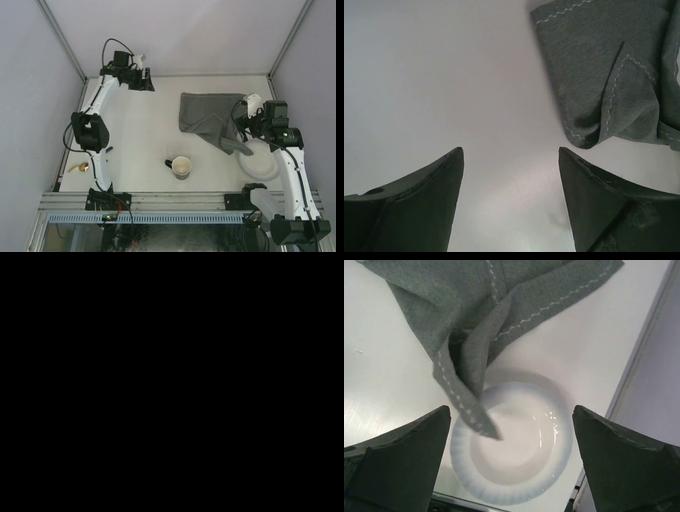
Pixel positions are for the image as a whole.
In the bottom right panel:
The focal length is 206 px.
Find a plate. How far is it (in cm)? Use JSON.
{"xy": [522, 454], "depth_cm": 37.2}
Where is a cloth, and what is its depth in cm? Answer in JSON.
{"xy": [486, 307], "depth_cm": 34.1}
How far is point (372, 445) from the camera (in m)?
0.08
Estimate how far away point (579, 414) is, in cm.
13.5
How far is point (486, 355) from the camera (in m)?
0.29
